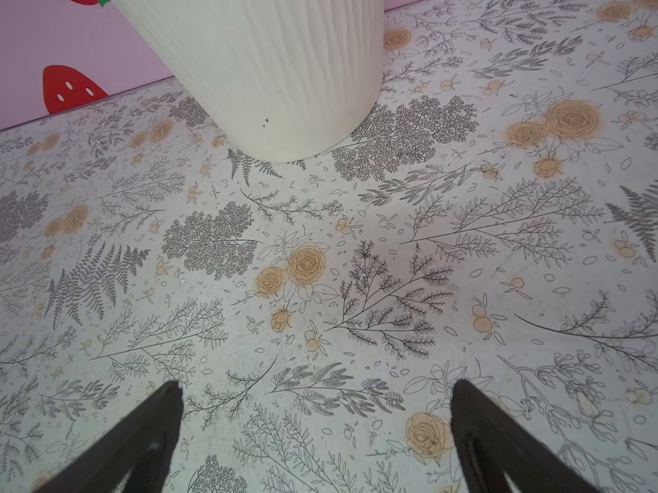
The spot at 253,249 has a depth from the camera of 29.6 cm.
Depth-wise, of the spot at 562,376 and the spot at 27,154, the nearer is the spot at 562,376.
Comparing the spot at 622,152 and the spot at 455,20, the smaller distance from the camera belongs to the spot at 622,152.
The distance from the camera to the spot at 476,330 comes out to 22.2 cm.
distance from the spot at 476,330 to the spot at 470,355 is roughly 1.9 cm
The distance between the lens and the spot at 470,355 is 21.7 cm.
